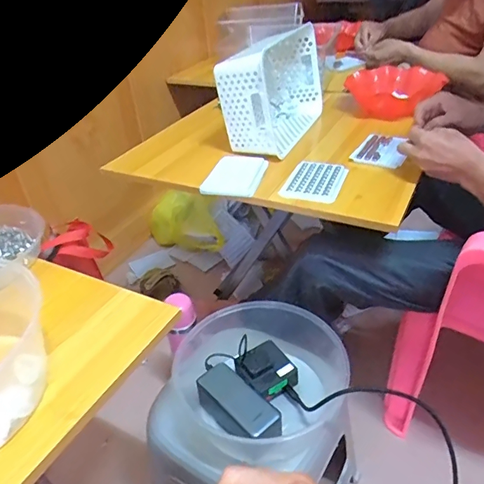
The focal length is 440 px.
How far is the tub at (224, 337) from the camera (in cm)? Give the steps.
Edges: (172, 368), (349, 368)
Real size ≈ 26.3 cm
Size in pixels = 349 - 172 = 177 px
Depth = focal length * real size / size in pixels = 440 * 26.3 / 177 = 65.4 cm
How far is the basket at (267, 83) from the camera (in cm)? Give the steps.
Edges: (282, 33), (281, 159)
Real size ≈ 27.0 cm
Size in pixels = sqrt((282 - 281)^2 + (159 - 33)^2) = 126 px
Depth = focal length * real size / size in pixels = 440 * 27.0 / 126 = 94.3 cm
